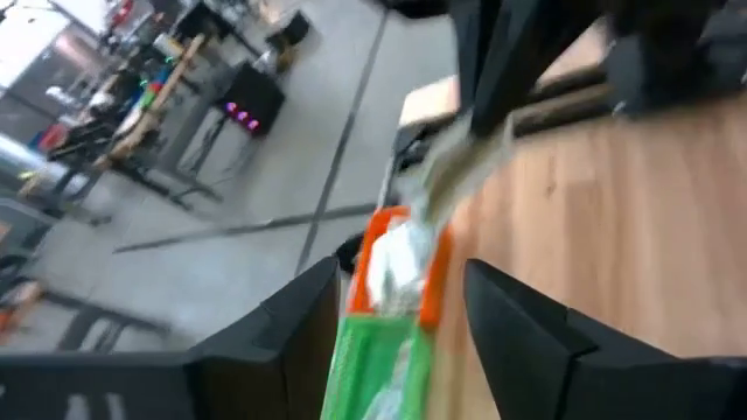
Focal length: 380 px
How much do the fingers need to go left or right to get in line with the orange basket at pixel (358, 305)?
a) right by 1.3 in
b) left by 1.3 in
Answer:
b) left by 1.3 in
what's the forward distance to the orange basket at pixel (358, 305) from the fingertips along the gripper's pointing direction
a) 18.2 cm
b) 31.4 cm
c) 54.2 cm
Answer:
b) 31.4 cm
